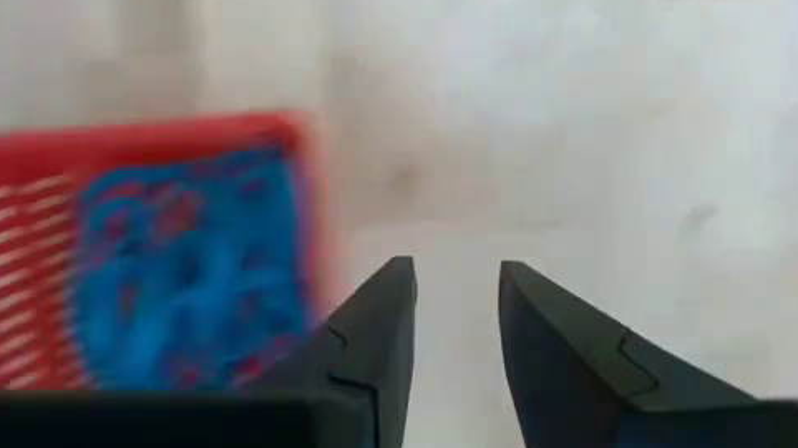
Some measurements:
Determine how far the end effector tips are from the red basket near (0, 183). 0.157 m
